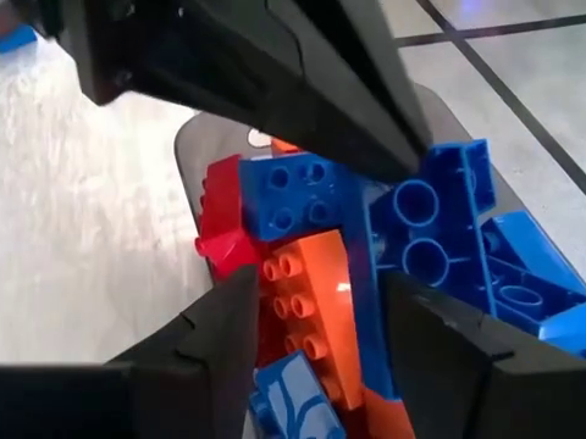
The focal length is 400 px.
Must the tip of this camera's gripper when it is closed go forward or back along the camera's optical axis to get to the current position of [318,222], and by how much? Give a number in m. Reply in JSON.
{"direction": "forward", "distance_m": 0.047}

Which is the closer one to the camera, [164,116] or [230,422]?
[230,422]

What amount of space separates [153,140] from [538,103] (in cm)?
173.1

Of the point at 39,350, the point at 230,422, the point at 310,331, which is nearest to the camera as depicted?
the point at 230,422

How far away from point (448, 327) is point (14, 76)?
1.203 ft

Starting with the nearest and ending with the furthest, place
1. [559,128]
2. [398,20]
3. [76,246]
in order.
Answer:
[76,246] → [559,128] → [398,20]

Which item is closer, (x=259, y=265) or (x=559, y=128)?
(x=259, y=265)

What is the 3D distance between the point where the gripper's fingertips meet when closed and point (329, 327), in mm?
41

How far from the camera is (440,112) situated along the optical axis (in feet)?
0.679

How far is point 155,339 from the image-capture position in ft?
0.208

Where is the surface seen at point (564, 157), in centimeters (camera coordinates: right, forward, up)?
(95.7, 142.6, 21.7)

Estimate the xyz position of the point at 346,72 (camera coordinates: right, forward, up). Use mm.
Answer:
(12, 87, 32)

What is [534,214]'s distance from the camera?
1276 mm

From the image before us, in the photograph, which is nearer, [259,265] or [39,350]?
[259,265]

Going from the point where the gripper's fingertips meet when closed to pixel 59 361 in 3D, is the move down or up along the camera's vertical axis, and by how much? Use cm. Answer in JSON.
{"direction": "down", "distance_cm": 5.5}

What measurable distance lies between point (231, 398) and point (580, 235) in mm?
1474

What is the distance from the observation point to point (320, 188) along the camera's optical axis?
0.158 metres

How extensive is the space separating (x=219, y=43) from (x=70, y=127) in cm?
24.7

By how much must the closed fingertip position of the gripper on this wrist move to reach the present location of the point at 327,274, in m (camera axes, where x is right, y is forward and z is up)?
(0.007, 0.040, -0.003)

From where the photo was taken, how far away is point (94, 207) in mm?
246

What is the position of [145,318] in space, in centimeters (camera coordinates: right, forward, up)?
(-8.1, 21.3, -5.4)

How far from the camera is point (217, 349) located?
2.49 inches

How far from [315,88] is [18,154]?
0.265 metres

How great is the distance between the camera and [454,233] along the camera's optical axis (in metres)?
0.116

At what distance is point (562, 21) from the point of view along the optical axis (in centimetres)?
195.2

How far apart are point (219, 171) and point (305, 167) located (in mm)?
50

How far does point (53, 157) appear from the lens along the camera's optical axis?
0.867ft
